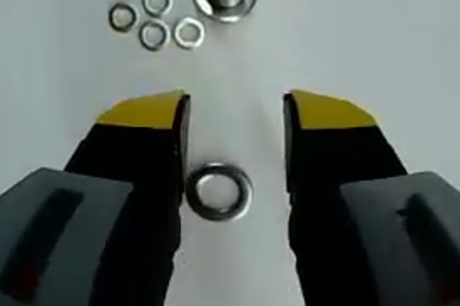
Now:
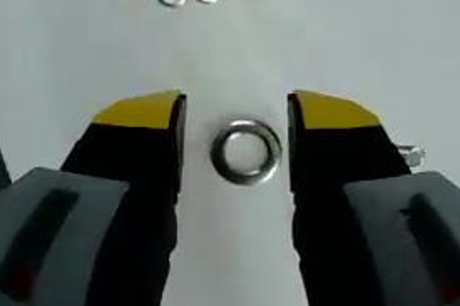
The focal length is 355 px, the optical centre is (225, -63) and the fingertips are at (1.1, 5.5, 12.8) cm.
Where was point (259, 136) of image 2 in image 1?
[231, 177]
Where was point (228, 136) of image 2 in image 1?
[201, 176]
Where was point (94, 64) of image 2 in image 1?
[78, 100]
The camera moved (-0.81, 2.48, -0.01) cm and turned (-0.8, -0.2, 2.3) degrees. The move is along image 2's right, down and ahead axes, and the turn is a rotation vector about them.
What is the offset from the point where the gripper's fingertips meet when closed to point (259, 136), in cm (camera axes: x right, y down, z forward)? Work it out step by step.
In image 1: (231, 177)
Lens distortion: too large to triangulate
Depth by eye ≈ 15.9 cm
Right of the camera ≈ 1.7 cm
Down from the camera ≈ 10.1 cm
From the fingertips = (right, down, depth) − fingertips = (1.7, 10.1, 15.9) − (1.1, 5.5, 12.8) = (0.6, 4.6, 3.1) cm
Between the fingers? no
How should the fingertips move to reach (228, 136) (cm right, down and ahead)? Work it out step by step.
In image 1: (201, 176)
Lens distortion: too large to triangulate
Depth by eye ≈ 15.8 cm
Right of the camera ≈ 0.2 cm
Down from the camera ≈ 10.0 cm
From the fingertips = (right, down, depth) − fingertips = (0.2, 10.0, 15.8) − (1.1, 5.5, 12.8) = (-0.9, 4.5, 3.0) cm
Between the fingers? no
